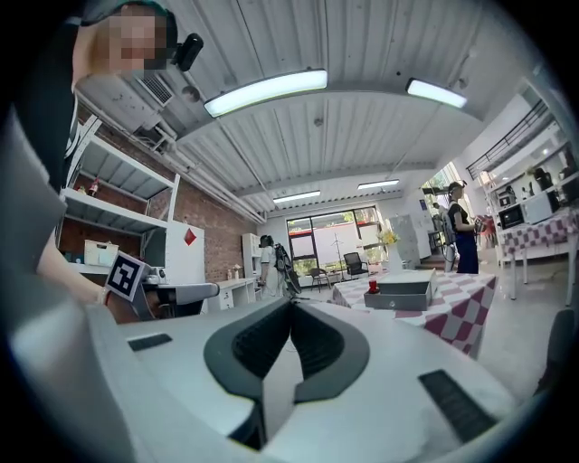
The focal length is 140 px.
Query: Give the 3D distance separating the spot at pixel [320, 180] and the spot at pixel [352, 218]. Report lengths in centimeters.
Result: I get 222.1 cm.
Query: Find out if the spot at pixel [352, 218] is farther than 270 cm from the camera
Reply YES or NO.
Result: YES
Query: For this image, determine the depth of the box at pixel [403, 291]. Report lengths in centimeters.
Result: That's 45.0 cm.
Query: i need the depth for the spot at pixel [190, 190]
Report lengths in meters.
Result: Somewhere near 2.161 m.
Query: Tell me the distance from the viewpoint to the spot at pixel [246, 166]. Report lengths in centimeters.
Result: The depth is 260.1 cm.
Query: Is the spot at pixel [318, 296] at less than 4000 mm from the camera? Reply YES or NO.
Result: YES
